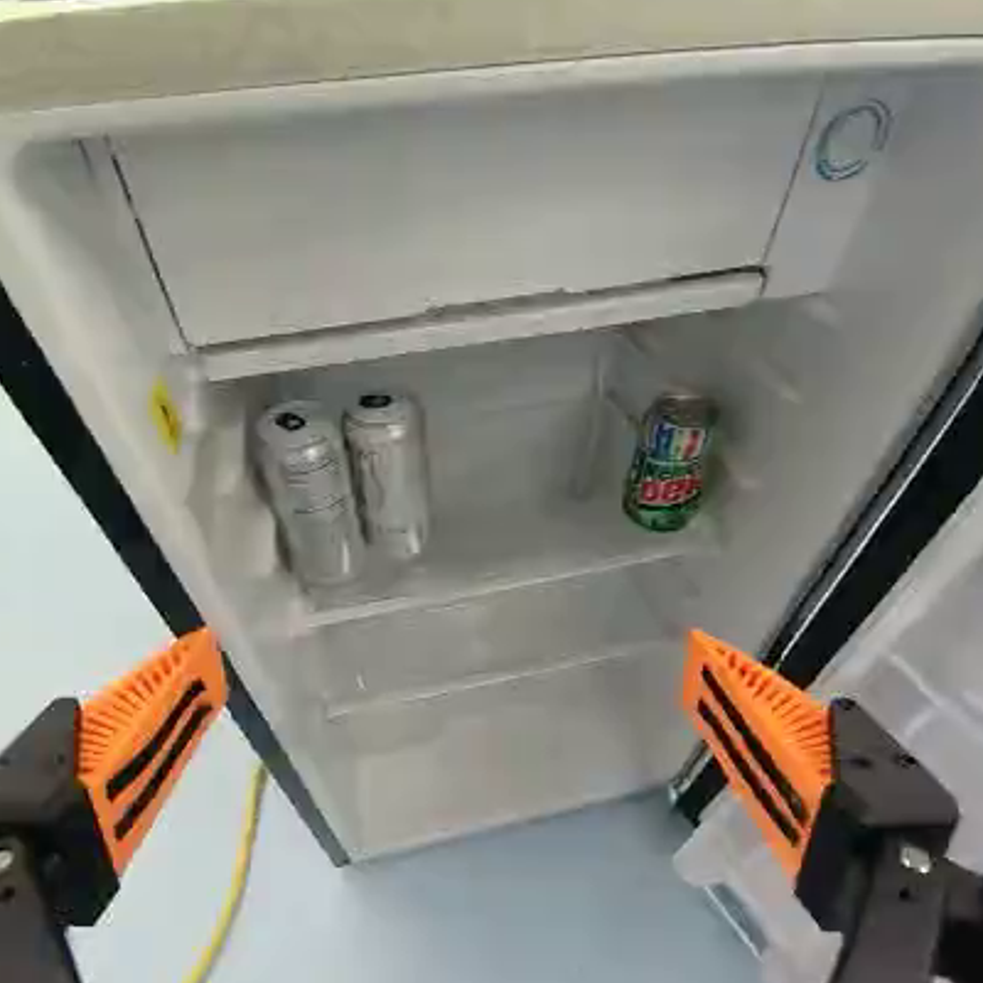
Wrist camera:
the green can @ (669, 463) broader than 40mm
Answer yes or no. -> Yes.
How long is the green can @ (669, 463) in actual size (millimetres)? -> 126mm.
